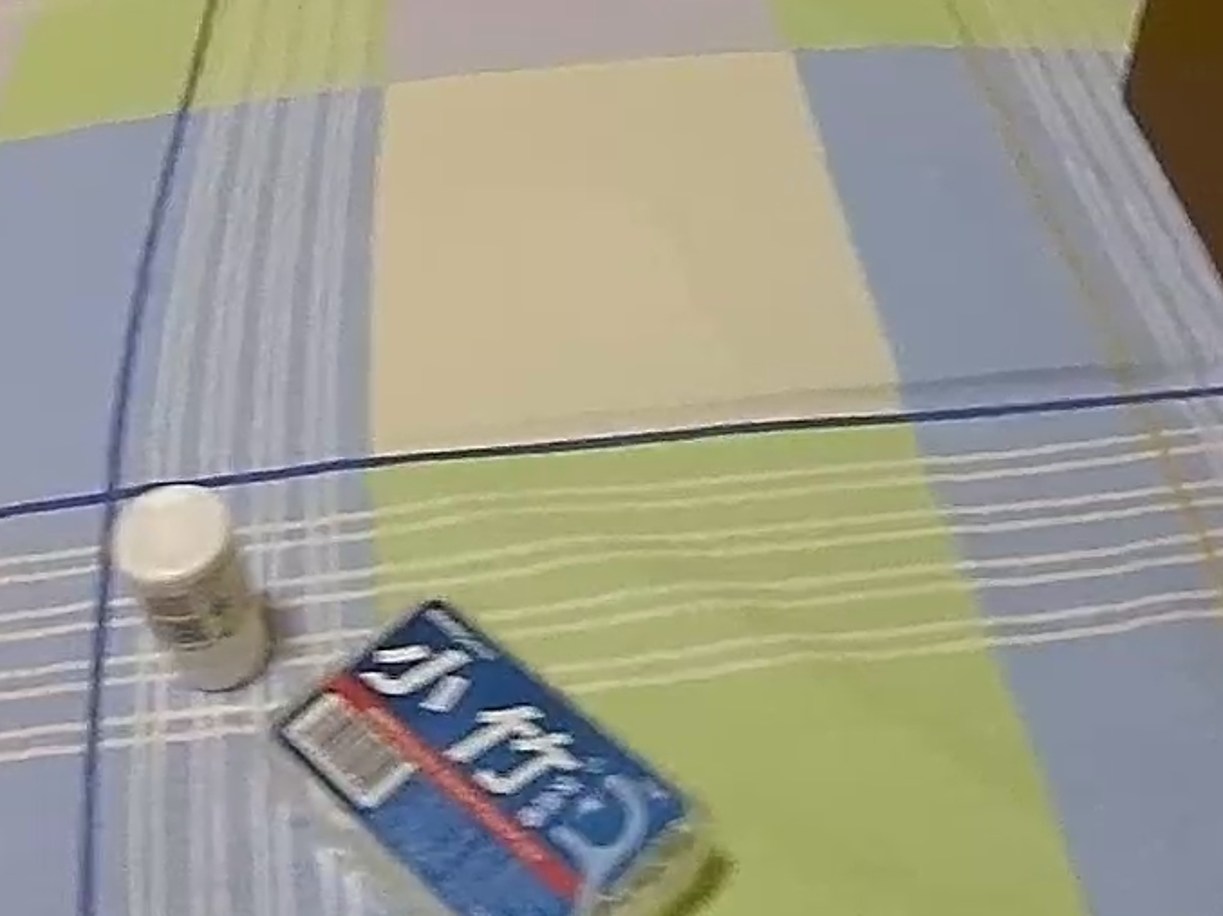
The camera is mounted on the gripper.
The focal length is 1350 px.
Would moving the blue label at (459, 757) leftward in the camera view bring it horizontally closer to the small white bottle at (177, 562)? yes
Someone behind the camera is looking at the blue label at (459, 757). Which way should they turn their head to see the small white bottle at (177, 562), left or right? left
